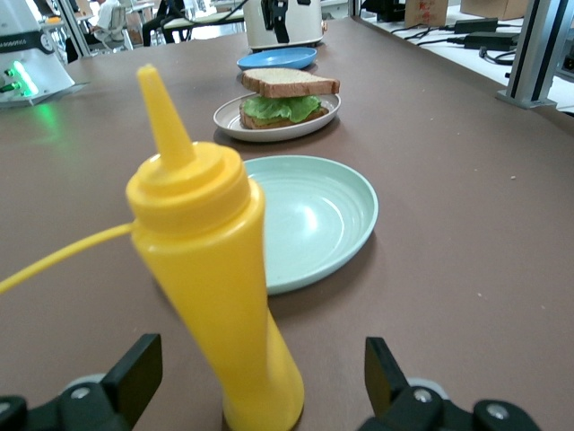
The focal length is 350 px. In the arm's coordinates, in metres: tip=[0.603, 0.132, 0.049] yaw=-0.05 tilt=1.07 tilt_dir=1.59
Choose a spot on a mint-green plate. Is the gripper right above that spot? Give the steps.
Mint-green plate: at (321, 210)
Going straight down, the gripper lands at: (266, 343)
Gap right in the picture ≈ 0.038 m
Gap up in the picture ≈ 0.175 m
Picture right, in the arm's axes = (cos(yaw), sin(yaw)) = (cos(-0.05), sin(-0.05)) = (0.999, -0.050)
Picture up, in the arm's axes = (-sin(yaw), cos(yaw)) = (0.050, 0.999)
Move = gap right × picture right + gap up × picture up = 0.038 × (0.999, -0.050) + 0.175 × (0.050, 0.999) = (0.047, 0.173) m
Goal = tip + move = (0.603, 0.132) + (0.047, 0.173) = (0.650, 0.305) m
Distance to move = √(0.047² + 0.173²) = 0.179 m
Lined up (within 0.02 m)? 0.179 ≥ 0.02, so no
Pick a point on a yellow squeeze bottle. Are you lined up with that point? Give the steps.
Yellow squeeze bottle: at (195, 204)
Going straight down, the gripper lands at: (266, 343)
Gap right in the picture ≈ -0.003 m
Gap up in the picture ≈ -0.019 m (measured in the arm's xy plane; from this camera angle, the point appears above the landing spot)
Picture right, in the arm's axes = (cos(yaw), sin(yaw)) = (cos(-0.05), sin(-0.05)) = (0.999, -0.050)
Picture up, in the arm's axes = (-sin(yaw), cos(yaw)) = (0.050, 0.999)
Move = gap right × picture right + gap up × picture up = -0.003 × (0.999, -0.050) + (-0.019) × (0.050, 0.999) = (-0.004, -0.019) m
Goal = tip + move = (0.603, 0.132) + (-0.004, -0.019) = (0.599, 0.113) m
Distance to move = √((-0.004)² + (-0.019)²) = 0.019 m
Lined up (within 0.02 m)? 0.019 < 0.02, so yes
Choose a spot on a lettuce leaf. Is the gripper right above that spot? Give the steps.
Lettuce leaf: at (293, 108)
Going straight down, the gripper lands at: (266, 343)
Gap right in the picture ≈ 0.021 m
Gap up in the picture ≈ 0.392 m
Picture right, in the arm's axes = (cos(yaw), sin(yaw)) = (cos(-0.05), sin(-0.05)) = (0.999, -0.050)
Picture up, in the arm's axes = (-sin(yaw), cos(yaw)) = (0.050, 0.999)
Move = gap right × picture right + gap up × picture up = 0.021 × (0.999, -0.050) + 0.392 × (0.050, 0.999) = (0.041, 0.391) m
Goal = tip + move = (0.603, 0.132) + (0.041, 0.391) = (0.644, 0.523) m
Distance to move = √(0.041² + 0.391²) = 0.393 m
Lined up (within 0.02 m)? 0.393 ≥ 0.02, so no
